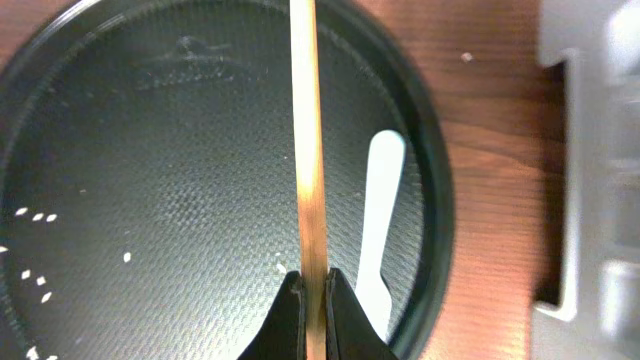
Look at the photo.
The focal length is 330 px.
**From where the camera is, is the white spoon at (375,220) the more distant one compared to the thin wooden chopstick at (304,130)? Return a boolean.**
true

